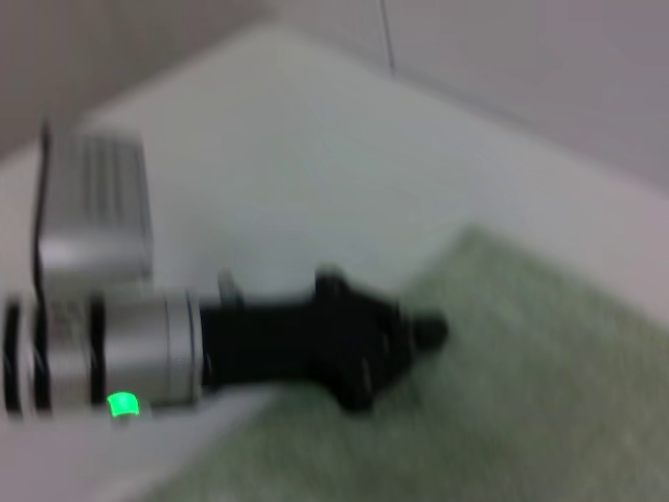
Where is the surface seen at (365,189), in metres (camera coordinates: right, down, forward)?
(0.019, -0.051, 0.514)

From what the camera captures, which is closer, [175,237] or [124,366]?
[124,366]

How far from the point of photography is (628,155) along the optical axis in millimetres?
470

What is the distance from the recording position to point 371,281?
17.08 inches

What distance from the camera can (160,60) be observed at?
0.776m

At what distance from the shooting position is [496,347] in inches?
14.89

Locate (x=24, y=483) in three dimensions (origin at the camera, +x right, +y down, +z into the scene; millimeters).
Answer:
(-186, 136, 375)

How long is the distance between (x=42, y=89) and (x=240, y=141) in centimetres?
28.3

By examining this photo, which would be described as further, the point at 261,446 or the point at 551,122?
the point at 551,122

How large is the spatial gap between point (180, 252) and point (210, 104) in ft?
0.696

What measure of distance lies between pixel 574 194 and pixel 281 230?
0.222 m

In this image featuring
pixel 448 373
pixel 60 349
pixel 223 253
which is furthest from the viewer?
pixel 223 253

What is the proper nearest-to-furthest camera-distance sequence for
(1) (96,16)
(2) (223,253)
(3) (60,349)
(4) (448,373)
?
1. (3) (60,349)
2. (4) (448,373)
3. (2) (223,253)
4. (1) (96,16)

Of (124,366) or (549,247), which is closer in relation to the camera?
(124,366)

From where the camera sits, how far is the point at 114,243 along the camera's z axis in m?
0.262

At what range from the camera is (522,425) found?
0.344m

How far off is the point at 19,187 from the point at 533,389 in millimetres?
505

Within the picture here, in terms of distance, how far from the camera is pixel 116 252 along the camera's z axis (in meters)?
0.263

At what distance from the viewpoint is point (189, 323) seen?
30.0cm

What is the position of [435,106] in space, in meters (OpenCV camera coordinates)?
(0.085, -0.133, 0.576)

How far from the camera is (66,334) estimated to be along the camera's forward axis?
0.922 feet

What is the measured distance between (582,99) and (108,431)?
40.2cm

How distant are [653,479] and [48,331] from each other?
0.294 meters
